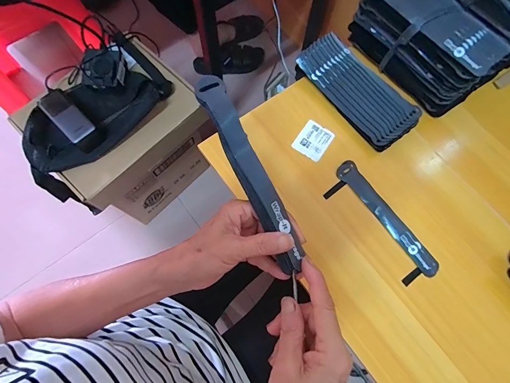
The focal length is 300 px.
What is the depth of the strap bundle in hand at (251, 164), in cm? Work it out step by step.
Edges: (203, 76), (298, 272)
Actual size ≈ 19.3 cm
Apparent size = √((298 − 203)² + (272 − 76)²) = 218 px
Distance from the camera = focal length × actual size ÷ apparent size = 300 × 19.3 ÷ 218 = 26.6 cm
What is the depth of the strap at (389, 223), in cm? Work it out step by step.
Edges: (341, 164), (434, 275)
Actual size ≈ 21.4 cm
Apparent size = √((434 − 341)² + (275 − 164)²) = 145 px
Distance from the camera = focal length × actual size ÷ apparent size = 300 × 21.4 ÷ 145 = 44.3 cm
